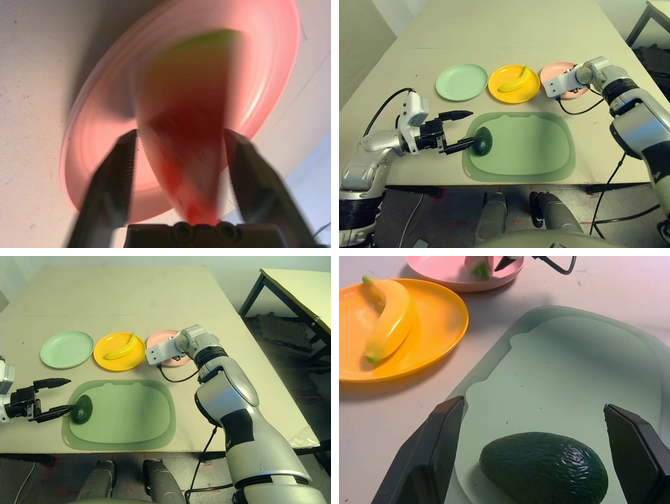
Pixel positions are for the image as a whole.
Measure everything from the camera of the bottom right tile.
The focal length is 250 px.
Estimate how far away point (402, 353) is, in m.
0.298
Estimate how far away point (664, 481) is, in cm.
7.8
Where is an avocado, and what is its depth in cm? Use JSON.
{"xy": [545, 470], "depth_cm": 15.6}
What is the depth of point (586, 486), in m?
0.152
